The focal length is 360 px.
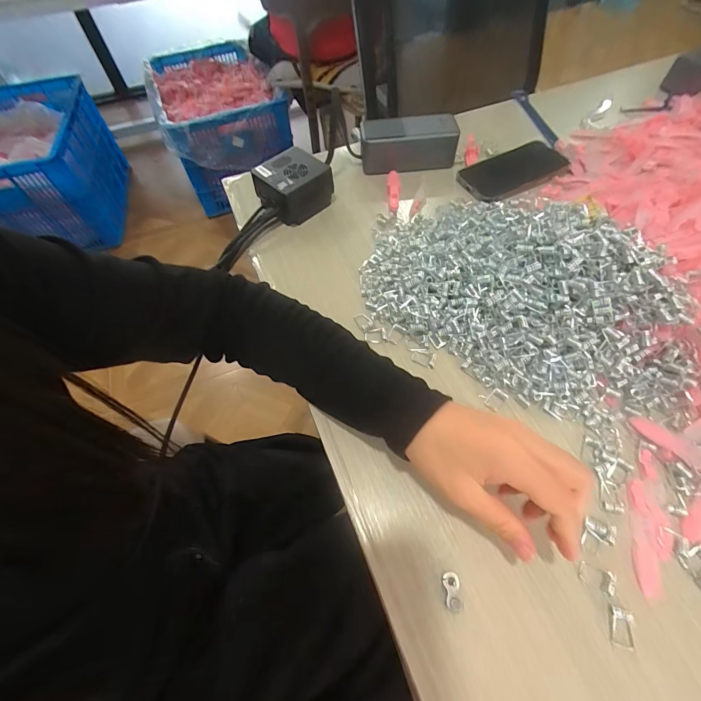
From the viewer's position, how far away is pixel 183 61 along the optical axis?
4.028 feet

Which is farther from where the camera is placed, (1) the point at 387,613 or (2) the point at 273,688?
(2) the point at 273,688

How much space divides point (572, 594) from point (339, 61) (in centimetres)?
138.8

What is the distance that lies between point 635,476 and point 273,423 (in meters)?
0.91

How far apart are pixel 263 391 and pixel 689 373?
973mm

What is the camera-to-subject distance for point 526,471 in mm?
220

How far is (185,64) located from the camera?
1.24 metres

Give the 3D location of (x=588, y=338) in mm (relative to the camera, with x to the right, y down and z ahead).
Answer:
(214, -11, 323)

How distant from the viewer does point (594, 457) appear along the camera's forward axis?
0.30m

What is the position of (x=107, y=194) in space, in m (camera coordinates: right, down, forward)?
(-0.931, -0.597, 1.372)

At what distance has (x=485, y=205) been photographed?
443 mm

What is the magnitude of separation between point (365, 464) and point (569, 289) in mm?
239

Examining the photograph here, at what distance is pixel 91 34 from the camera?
168.2 centimetres

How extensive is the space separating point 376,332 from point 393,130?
28.1cm

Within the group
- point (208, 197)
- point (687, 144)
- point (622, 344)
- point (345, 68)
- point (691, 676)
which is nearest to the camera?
point (691, 676)

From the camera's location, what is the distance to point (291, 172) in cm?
43.3

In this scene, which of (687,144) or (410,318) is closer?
(410,318)

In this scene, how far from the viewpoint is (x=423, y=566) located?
265 millimetres

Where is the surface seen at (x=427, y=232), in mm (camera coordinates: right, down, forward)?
(91, -139, 422)

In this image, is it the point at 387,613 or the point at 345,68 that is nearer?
the point at 387,613

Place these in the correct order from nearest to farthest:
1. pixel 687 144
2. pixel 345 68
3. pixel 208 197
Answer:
pixel 687 144 → pixel 345 68 → pixel 208 197

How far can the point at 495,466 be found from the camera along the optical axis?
226 millimetres

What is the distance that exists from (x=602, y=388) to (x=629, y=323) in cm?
6.3
